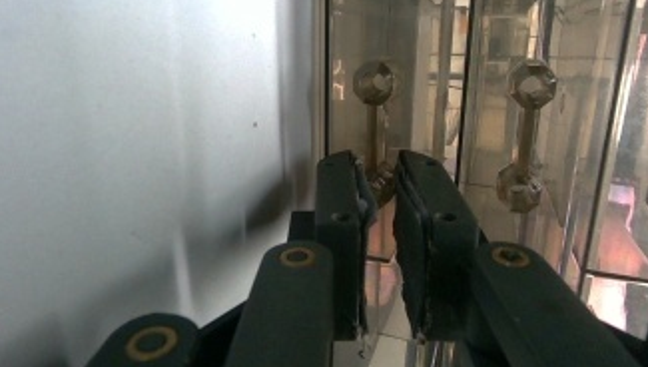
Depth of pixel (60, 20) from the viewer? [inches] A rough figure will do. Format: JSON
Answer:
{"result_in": 2}
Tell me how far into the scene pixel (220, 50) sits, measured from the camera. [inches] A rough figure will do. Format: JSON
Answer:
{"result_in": 3}
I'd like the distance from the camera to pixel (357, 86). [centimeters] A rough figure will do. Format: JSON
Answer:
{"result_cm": 9}
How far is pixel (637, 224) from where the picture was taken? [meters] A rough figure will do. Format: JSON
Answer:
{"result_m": 0.09}
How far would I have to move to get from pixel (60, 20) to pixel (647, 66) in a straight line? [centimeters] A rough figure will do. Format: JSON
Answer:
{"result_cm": 10}
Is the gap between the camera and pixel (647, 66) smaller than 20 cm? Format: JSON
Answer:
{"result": true}
